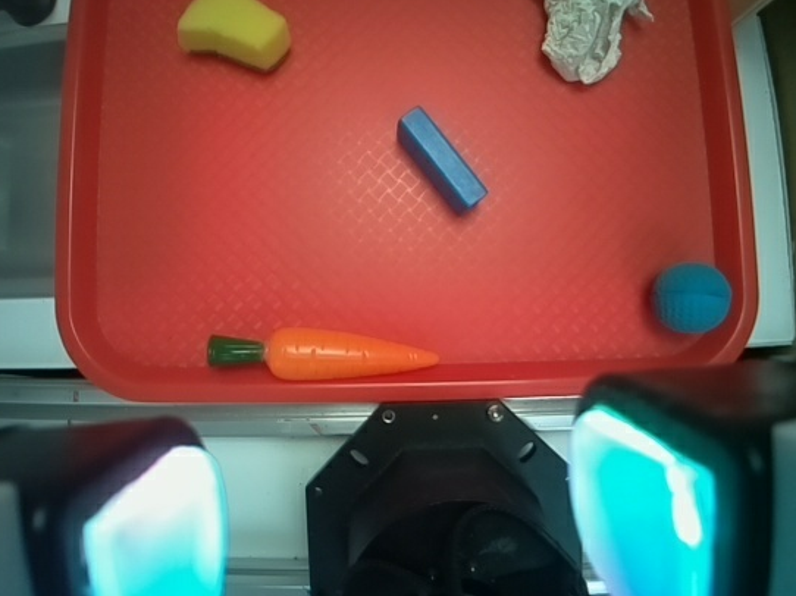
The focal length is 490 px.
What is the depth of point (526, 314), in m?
0.297
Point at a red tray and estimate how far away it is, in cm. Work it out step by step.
Position in the image: (395, 372)
Edges: (62, 159), (745, 159)
Span in the image = 745 - 62 = 683 px
True span ≈ 42.1 cm
Depth = focal length × true span / span in the image = 490 × 42.1 / 683 = 30.2 cm
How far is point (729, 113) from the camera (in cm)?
29.5
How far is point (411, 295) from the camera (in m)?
0.296
